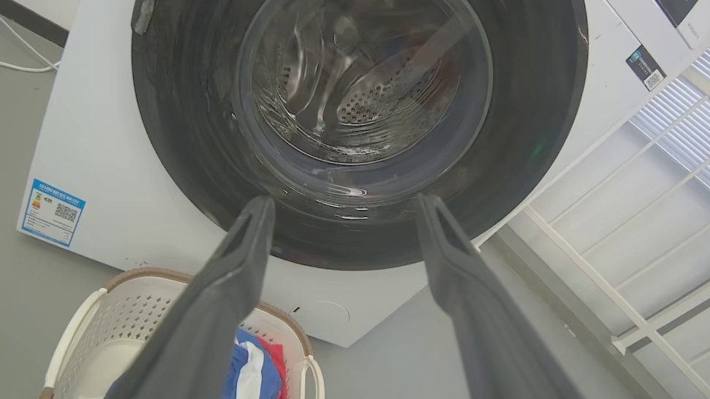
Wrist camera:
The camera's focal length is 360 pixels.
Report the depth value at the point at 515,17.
It's 35.1cm away.

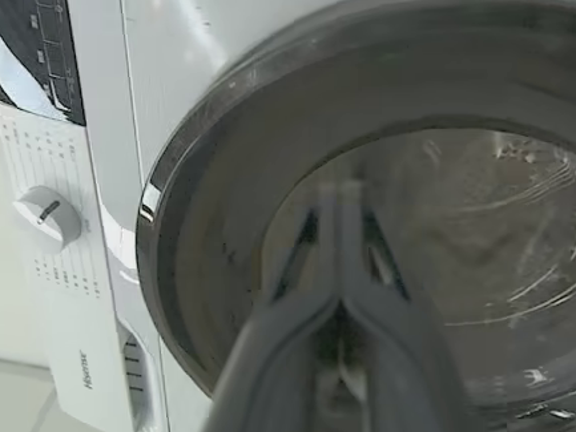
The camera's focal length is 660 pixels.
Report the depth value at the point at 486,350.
It's 59.3cm away.

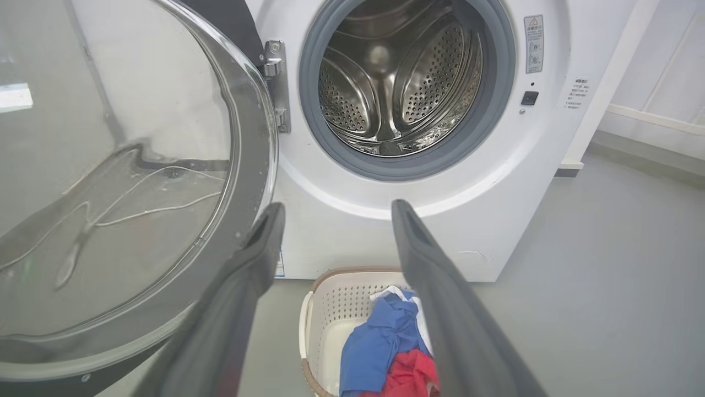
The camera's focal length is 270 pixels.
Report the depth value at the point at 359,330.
It's 54.8cm away.

